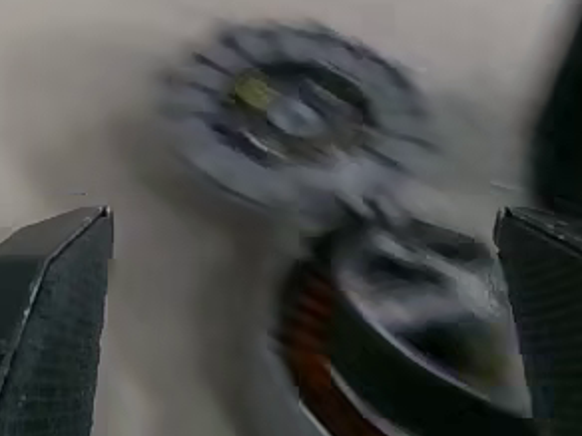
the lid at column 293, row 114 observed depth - 202mm
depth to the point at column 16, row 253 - 80mm
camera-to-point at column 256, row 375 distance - 166mm
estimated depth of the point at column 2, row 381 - 65mm
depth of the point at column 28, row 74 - 222mm
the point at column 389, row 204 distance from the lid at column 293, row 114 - 37mm
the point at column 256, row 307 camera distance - 189mm
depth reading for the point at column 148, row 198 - 204mm
